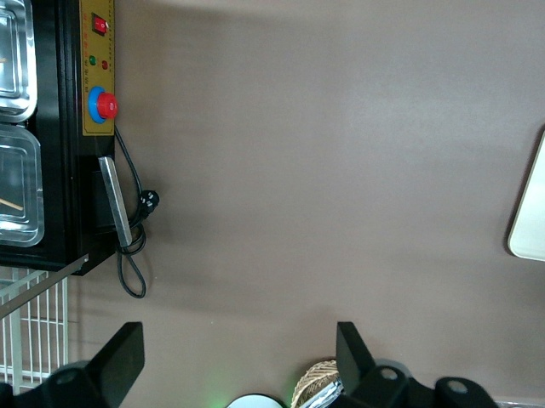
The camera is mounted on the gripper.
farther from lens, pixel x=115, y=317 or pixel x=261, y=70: pixel x=115, y=317
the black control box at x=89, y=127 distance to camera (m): 0.493
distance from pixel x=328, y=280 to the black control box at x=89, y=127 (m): 0.481
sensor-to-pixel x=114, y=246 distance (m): 0.602
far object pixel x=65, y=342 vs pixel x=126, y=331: pixel x=65, y=342
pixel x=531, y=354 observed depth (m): 0.657
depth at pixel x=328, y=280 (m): 0.634
